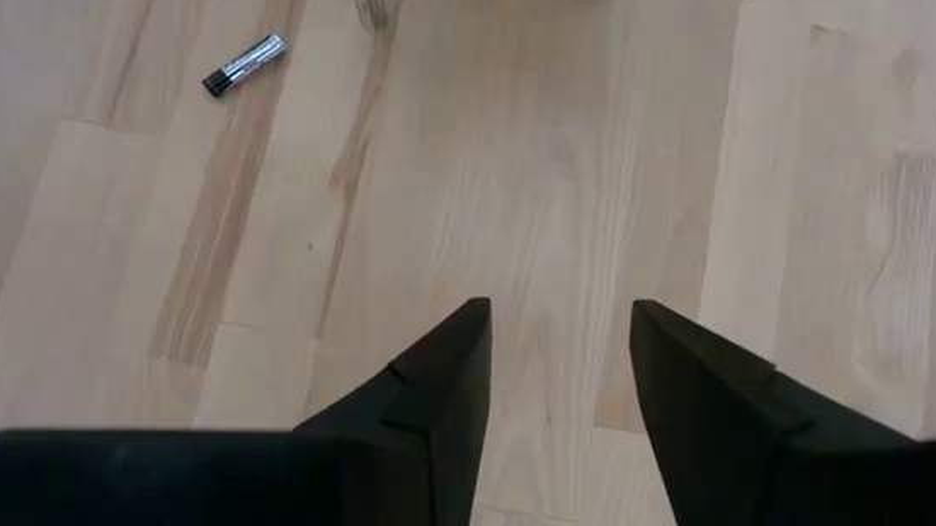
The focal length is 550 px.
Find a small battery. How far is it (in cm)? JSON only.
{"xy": [269, 48], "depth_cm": 27.0}
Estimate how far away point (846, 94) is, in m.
0.324
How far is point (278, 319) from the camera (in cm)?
26.0
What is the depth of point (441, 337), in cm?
8.4
